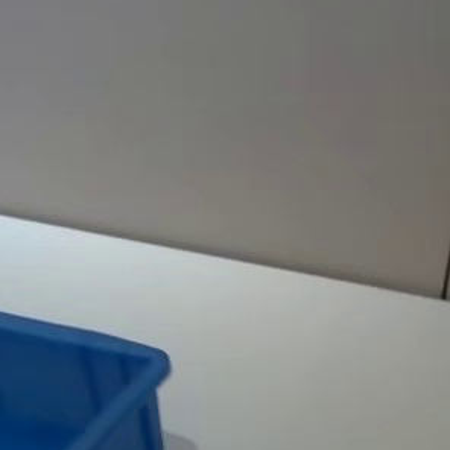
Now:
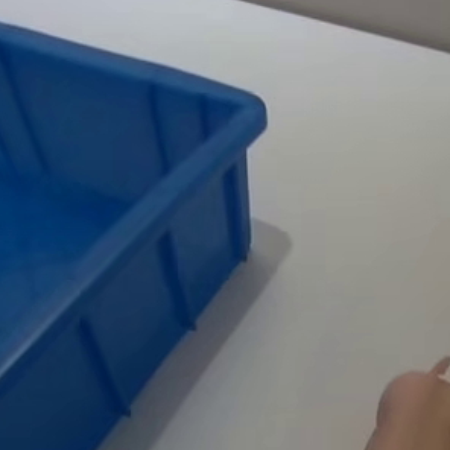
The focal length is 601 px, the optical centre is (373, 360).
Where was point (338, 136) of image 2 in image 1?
[239, 356]
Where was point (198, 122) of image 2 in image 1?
[119, 369]
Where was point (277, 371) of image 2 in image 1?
out of view
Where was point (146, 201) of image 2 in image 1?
[76, 441]
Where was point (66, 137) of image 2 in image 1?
[16, 382]
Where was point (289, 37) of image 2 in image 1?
[203, 276]
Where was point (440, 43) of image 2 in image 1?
[325, 272]
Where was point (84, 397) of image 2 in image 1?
out of view
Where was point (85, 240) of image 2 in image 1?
out of view
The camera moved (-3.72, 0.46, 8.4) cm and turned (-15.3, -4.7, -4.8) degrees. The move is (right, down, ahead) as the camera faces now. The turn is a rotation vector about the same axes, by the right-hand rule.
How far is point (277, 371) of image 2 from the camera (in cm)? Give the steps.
Match in image 1: out of view, so can't triangulate
Depth by eye ≈ 23.9 cm
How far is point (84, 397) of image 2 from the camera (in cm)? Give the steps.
Match in image 1: out of view, so can't triangulate
Depth by eye ≈ 19.1 cm
